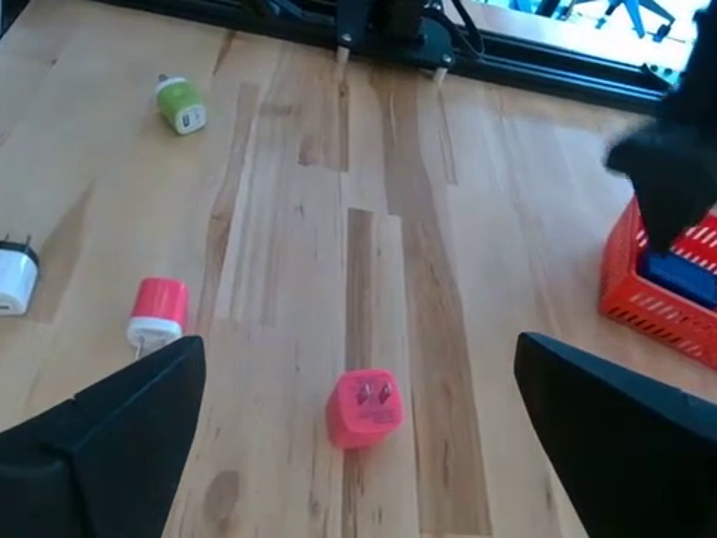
Input: From where this photo was taken, how far away is the surface at <462, 199>?
Output: 431 millimetres
Input: From where this photo was taken, how far away is the surface at <571, 363>?
Output: 91 millimetres
Input: From where this photo was taken, how far away is the surface at <121, 44>?
Output: 437 millimetres
Input: From where this photo was taken, how far away is the surface at <211, 483>?
Output: 255 millimetres
